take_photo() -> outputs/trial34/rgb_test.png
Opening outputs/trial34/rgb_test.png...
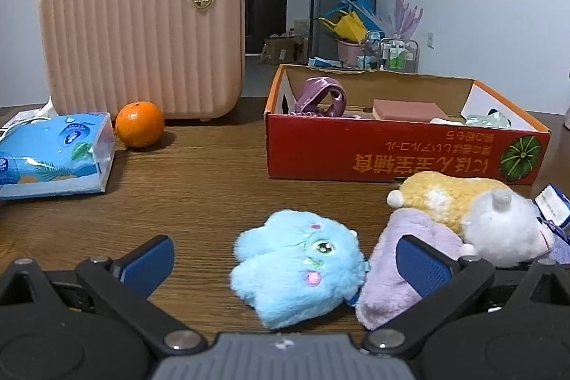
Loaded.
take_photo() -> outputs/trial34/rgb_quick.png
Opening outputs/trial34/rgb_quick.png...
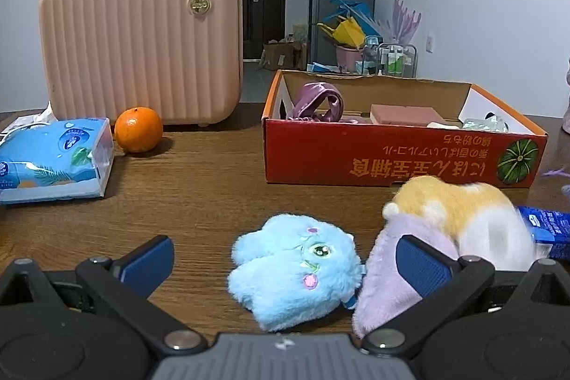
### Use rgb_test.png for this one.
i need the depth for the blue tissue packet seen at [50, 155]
29.0 cm

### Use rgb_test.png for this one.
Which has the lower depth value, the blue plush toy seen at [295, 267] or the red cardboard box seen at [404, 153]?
the blue plush toy

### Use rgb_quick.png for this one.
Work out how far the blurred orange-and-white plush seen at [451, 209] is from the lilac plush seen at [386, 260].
7.8 cm

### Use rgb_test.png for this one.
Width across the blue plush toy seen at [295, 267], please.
8.7 cm

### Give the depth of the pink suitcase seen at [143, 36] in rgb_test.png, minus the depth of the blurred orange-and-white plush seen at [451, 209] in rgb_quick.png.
18.1 cm

